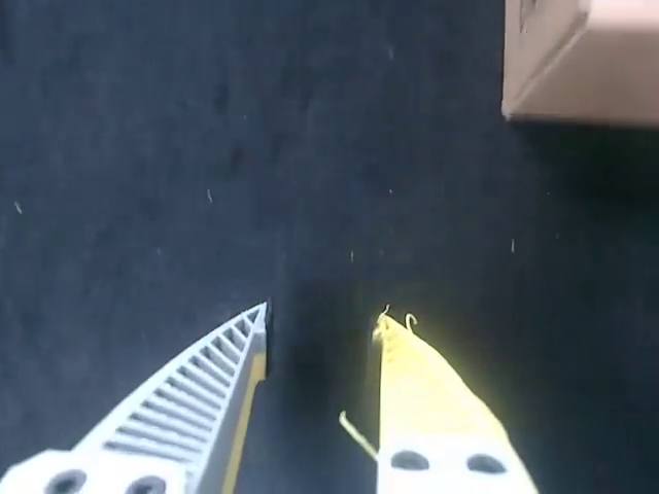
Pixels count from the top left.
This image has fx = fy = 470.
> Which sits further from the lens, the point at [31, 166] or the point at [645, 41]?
point at [31, 166]
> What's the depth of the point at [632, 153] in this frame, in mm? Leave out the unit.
147
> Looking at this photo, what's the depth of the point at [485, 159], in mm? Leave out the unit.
149
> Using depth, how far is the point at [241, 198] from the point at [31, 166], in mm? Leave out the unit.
72
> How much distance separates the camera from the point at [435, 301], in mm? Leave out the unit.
143
